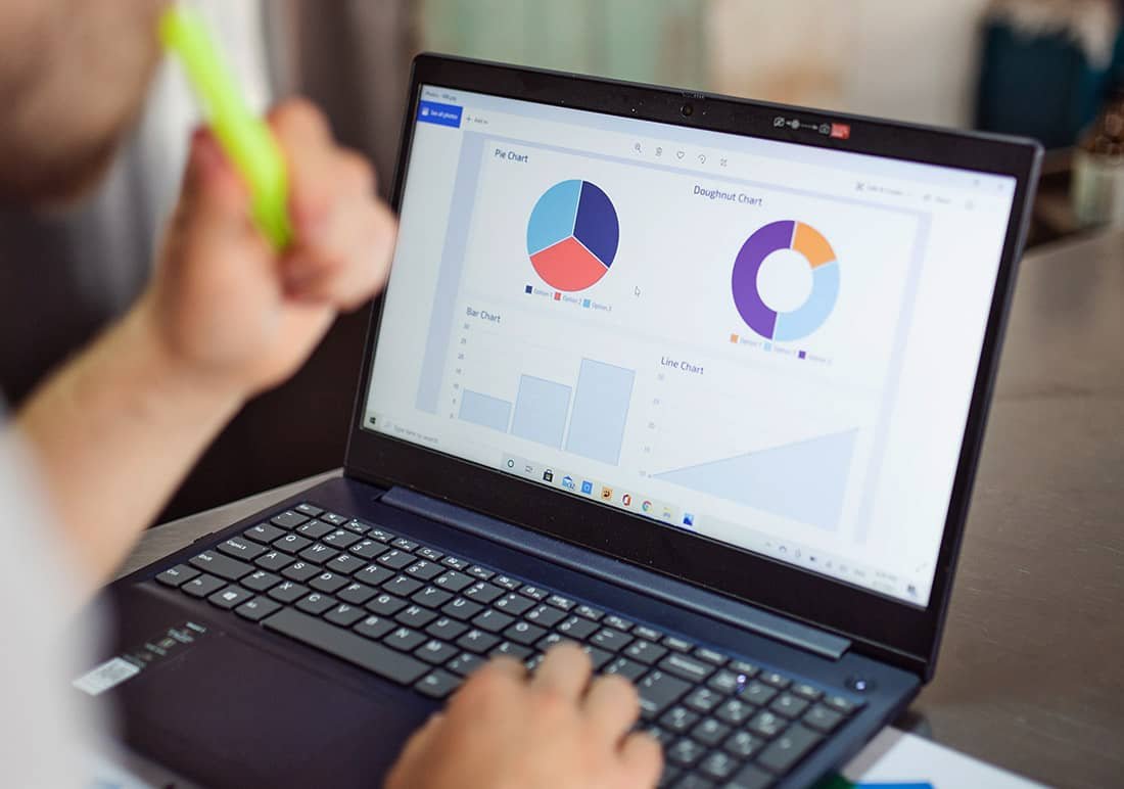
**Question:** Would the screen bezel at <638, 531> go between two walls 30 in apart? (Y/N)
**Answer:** Y

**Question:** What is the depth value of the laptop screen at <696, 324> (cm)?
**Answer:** 82.4 cm

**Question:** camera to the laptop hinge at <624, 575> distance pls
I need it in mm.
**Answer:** 834 mm

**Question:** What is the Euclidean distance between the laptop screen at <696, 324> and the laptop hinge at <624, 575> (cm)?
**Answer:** 11.9 cm

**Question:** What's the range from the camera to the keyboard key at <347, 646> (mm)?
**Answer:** 789 mm

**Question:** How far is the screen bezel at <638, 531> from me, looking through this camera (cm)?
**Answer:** 84.1 cm

